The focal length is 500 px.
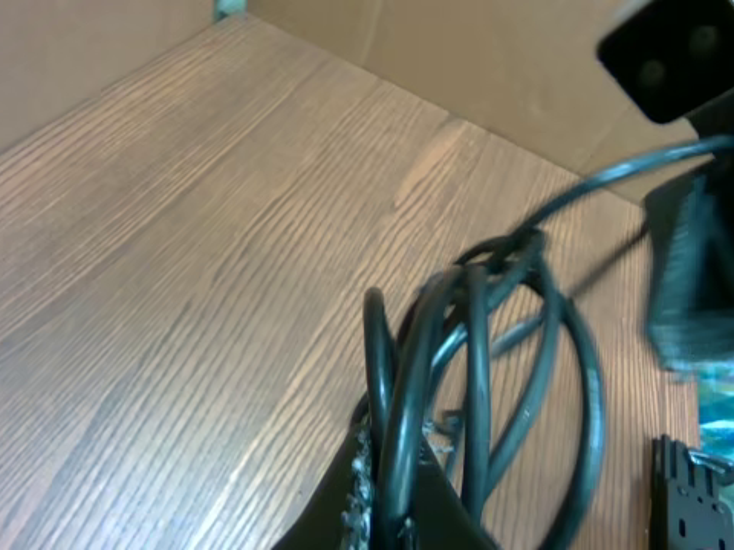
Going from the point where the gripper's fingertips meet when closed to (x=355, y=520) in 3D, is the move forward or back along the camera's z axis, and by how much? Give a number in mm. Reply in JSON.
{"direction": "back", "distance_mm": 34}

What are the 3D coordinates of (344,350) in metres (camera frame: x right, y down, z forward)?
(-0.021, 0.073, 0.484)

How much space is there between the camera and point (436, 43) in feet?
2.341

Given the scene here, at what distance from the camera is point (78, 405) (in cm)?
40.0

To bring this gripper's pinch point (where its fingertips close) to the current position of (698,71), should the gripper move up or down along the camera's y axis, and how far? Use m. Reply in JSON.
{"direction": "up", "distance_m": 0.100}

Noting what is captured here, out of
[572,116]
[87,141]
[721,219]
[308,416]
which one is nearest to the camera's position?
[721,219]

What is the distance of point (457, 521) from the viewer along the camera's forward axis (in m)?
0.060

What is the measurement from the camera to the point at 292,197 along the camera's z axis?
0.587 metres

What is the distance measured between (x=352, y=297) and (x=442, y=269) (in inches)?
4.73

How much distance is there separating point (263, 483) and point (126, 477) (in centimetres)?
10.1

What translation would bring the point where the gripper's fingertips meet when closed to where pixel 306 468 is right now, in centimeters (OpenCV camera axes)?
(-5.4, 12.6, 31.7)

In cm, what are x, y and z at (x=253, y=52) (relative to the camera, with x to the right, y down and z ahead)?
(-16.7, -32.8, 74.0)

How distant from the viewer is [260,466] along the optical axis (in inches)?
15.93

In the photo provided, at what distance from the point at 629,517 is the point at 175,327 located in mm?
458

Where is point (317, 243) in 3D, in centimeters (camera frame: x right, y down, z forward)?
(-5.4, -3.5, 55.5)

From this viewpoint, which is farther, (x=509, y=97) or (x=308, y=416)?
(x=509, y=97)

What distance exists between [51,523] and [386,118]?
60.1 cm

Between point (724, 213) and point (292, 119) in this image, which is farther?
point (292, 119)

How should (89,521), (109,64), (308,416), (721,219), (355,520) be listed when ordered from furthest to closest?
1. (109,64)
2. (308,416)
3. (89,521)
4. (721,219)
5. (355,520)

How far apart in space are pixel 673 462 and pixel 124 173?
2.113ft

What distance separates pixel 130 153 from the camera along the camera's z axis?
0.567 m

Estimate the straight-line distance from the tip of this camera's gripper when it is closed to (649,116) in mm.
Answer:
152

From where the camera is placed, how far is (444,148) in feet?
2.362

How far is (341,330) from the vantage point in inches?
19.55

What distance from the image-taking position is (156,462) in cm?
38.9

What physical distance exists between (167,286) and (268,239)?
0.377ft

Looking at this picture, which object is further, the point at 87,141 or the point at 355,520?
the point at 87,141
